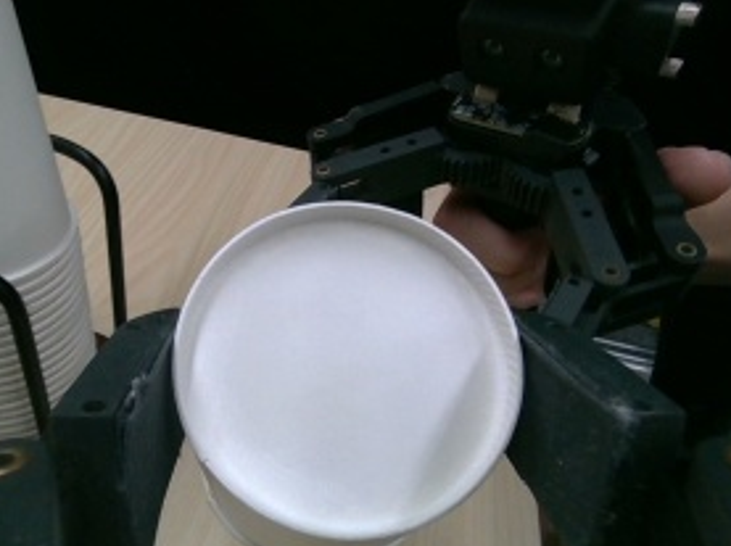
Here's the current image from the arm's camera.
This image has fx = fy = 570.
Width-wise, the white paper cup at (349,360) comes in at 2.0 inches.
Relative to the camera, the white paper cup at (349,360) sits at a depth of 3.4 inches.
